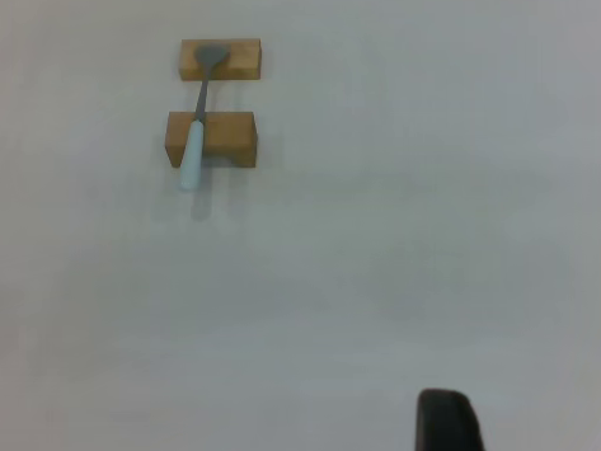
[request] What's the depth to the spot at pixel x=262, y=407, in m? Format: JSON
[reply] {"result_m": 0.470}
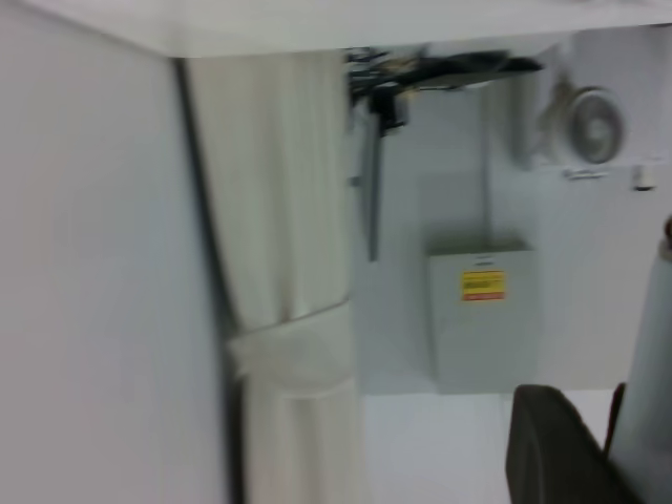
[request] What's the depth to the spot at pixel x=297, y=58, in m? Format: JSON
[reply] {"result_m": 0.765}
